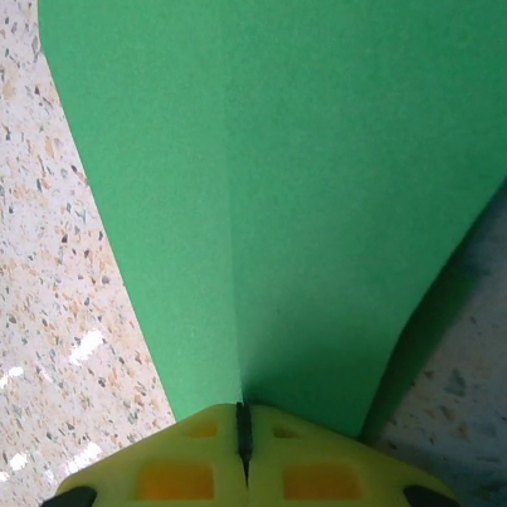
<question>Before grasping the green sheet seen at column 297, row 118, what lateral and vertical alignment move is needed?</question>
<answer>0.6 cm right, 5.8 cm up</answer>
